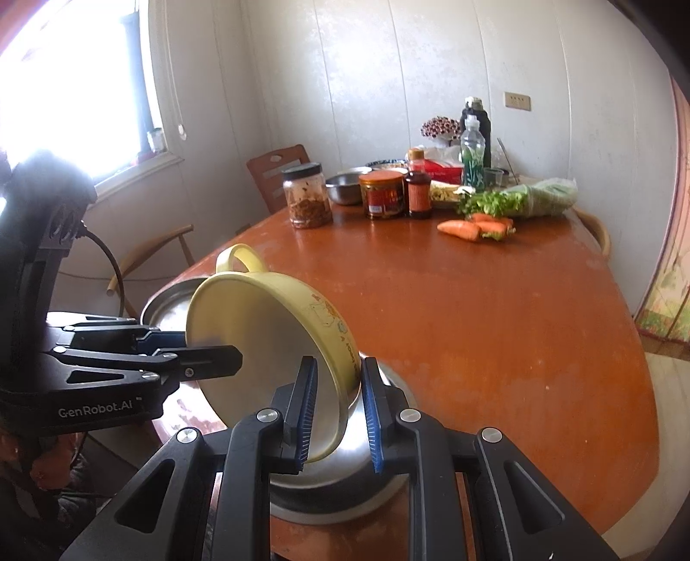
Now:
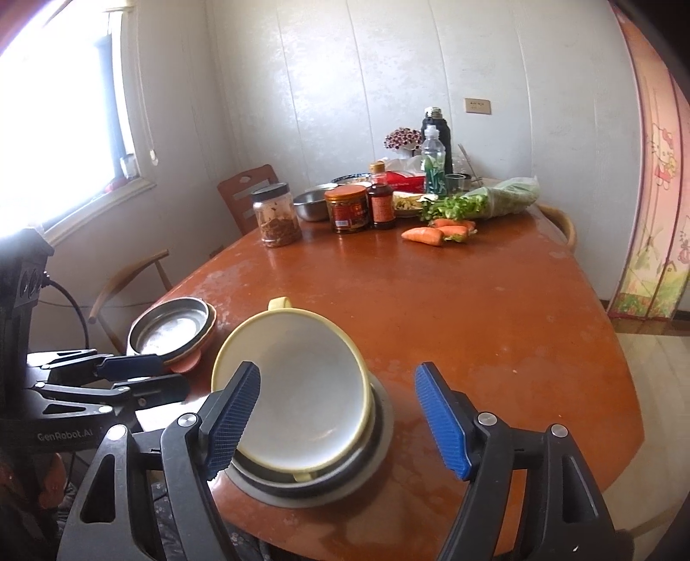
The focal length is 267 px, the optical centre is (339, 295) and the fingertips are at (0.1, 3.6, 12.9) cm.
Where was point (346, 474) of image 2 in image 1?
[360, 494]
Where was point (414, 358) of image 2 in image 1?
[445, 363]
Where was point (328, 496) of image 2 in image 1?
[341, 514]
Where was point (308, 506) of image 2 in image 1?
[317, 523]
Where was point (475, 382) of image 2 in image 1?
[506, 395]
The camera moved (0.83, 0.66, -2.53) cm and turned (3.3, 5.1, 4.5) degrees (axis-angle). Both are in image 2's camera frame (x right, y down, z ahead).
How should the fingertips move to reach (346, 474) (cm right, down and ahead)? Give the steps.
In image 1: (360, 494)
Lens distortion: too large to triangulate
Depth ≈ 14.2 cm
Right of the camera ≈ 0.4 cm
Down from the camera ≈ 11.4 cm
From the fingertips = (right, down, depth) - fingertips = (0.4, 11.4, 14.2) - (0.1, 3.6, 12.9) = (0.3, 7.8, 1.3) cm
Is that point where the fingertips would close? no
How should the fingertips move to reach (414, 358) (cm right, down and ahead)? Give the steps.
In image 1: (445, 363)
Lens distortion: too large to triangulate
Depth ≈ 28.1 cm
Right of the camera ≈ 8.2 cm
Down from the camera ≈ 7.0 cm
From the fingertips = (right, down, depth) - fingertips = (8.2, 7.0, 28.1) - (0.1, 3.6, 12.9) = (8.1, 3.4, 15.2) cm
Is that point where the fingertips would close? no
